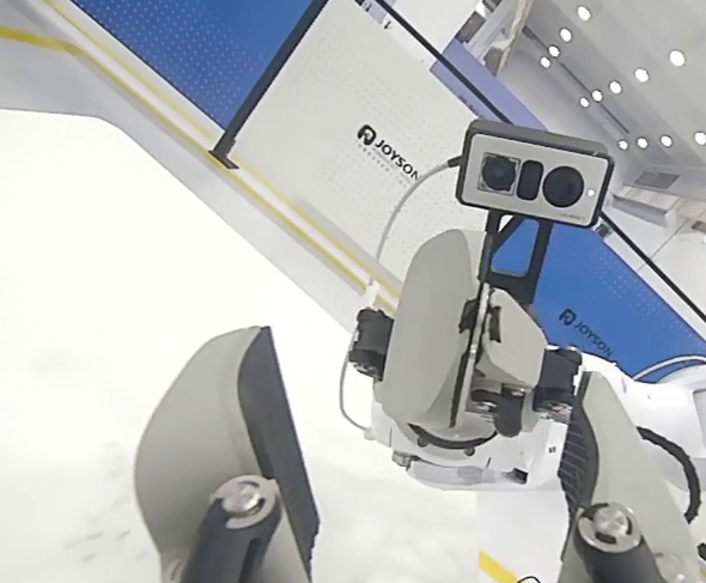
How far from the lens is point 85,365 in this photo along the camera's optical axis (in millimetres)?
371

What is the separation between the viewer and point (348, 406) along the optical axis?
558mm

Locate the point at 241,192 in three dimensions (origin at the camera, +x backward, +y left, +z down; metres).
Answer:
(-2.969, 0.526, -0.465)

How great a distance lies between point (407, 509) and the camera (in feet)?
1.573

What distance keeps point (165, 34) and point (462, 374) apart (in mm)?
3161

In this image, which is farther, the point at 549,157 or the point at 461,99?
the point at 461,99

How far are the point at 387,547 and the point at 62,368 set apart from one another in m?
0.252

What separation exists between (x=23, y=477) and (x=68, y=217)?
0.868 feet

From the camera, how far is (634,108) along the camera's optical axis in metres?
6.017

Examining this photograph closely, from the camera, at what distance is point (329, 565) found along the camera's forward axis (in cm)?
36.1

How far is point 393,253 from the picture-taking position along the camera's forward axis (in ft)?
9.680

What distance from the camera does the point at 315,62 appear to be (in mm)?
2856

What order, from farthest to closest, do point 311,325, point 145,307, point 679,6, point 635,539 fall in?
point 679,6 → point 311,325 → point 145,307 → point 635,539

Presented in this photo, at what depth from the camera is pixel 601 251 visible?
108.63 inches

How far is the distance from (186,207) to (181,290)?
17.3cm

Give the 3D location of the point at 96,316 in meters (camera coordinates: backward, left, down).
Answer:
(-0.417, 0.173, 0.018)

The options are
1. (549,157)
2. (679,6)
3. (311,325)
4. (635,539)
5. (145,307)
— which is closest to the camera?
(635,539)

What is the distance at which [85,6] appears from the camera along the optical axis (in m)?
2.990

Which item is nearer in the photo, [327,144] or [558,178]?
[558,178]

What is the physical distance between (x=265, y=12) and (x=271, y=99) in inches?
14.22

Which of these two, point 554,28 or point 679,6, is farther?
point 554,28

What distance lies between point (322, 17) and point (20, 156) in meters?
2.542

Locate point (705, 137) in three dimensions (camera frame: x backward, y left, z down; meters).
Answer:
(-5.837, -3.716, -1.681)
